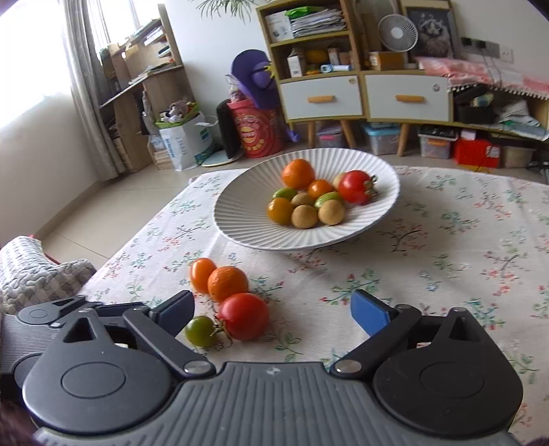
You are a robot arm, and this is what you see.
Q1. Would you mind estimating how wide the red tomato at pixel (244,313) is?
[A] 3.6 cm
[B] 5.8 cm
A1. [A] 3.6 cm

Q2. Compare the depth of the white ribbed plate and the red tomato at pixel (244,313); which is closer to the camera?
[A] the red tomato
[B] the white ribbed plate
A2. [A] the red tomato

